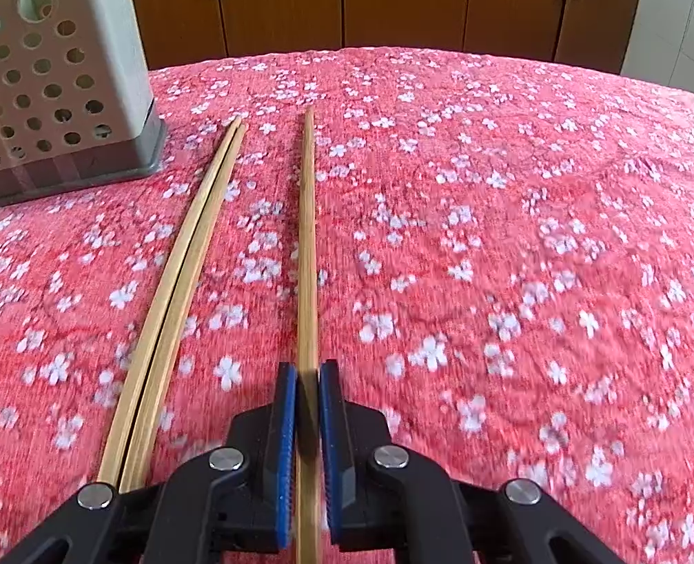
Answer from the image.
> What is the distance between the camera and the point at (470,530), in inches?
I'd estimate 2.5 in.
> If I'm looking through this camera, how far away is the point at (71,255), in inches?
It's roughly 6.3 in from the lens.
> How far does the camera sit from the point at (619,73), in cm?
137.2 cm from the camera.
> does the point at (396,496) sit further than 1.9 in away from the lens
Yep
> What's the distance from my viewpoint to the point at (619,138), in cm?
It's about 24.6 cm away.
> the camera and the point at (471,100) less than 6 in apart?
Nope
